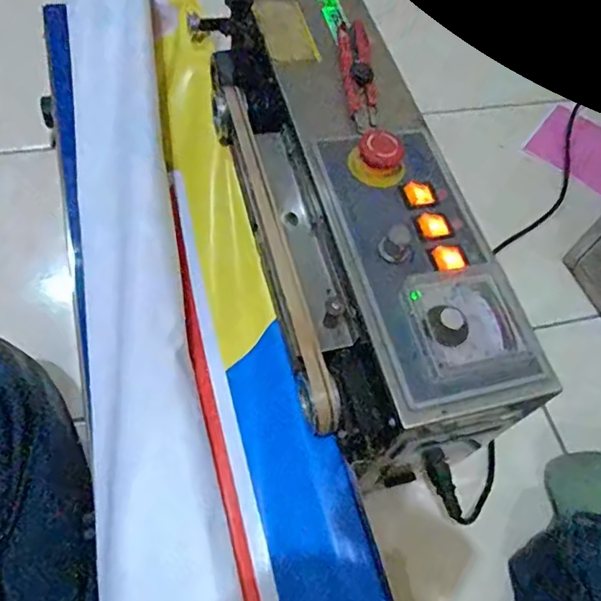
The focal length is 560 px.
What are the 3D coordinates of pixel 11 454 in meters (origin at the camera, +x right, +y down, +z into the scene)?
(-0.228, 0.122, 0.444)

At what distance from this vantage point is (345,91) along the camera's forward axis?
20.64 inches

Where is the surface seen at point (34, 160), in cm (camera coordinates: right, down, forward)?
(-34.5, -18.1, 72.8)

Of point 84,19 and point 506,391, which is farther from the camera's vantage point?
point 84,19

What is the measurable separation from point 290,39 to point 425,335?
33.8 cm

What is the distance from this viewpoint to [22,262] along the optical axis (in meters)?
0.676

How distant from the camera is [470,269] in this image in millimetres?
430

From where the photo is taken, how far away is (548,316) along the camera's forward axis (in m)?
0.734

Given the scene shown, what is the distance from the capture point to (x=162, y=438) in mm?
414

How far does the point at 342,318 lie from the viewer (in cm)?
43.4

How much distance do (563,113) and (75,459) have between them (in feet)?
3.070

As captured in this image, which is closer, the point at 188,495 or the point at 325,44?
the point at 188,495

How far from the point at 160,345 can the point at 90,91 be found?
32.1 cm

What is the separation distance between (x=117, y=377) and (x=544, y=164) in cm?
74.8

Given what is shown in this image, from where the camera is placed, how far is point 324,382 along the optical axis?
0.413 metres

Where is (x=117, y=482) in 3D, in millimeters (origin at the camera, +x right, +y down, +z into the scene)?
(-133, 132, 407)

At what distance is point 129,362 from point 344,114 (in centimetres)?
28.9

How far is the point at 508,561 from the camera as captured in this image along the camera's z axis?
1.935ft

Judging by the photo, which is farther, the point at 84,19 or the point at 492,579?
the point at 84,19

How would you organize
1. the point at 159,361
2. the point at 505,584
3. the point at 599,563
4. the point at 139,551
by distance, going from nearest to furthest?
the point at 139,551
the point at 159,361
the point at 599,563
the point at 505,584

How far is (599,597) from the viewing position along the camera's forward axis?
501 millimetres

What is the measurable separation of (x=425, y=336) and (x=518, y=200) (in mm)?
523

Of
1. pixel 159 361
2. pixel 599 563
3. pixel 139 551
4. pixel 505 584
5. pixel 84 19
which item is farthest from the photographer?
pixel 84 19
